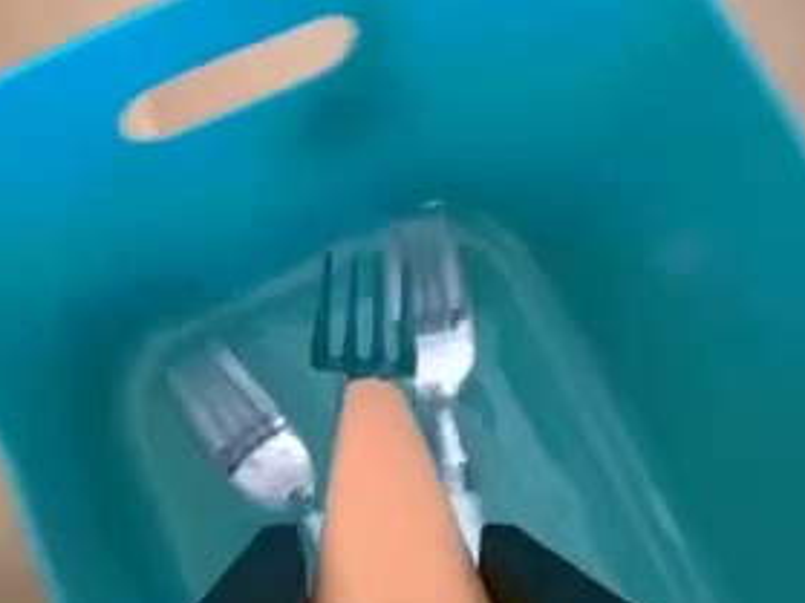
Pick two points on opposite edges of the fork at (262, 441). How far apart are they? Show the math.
Physical size ≈ 2.6 cm
Edge pixels: (222, 471), (287, 424)
Size in pixels = √((287 − 222)² + (471 − 424)²) = 80 px
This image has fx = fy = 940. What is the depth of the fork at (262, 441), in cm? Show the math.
Depth = focal length × physical size ÷ size in pixels = 940 × 2.6 ÷ 80 = 30.6 cm
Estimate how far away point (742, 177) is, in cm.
21.0
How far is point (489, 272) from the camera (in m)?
0.304
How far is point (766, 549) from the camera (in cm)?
25.1
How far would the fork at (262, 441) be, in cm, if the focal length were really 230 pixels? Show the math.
Depth = focal length × physical size ÷ size in pixels = 230 × 2.6 ÷ 80 = 7.5 cm
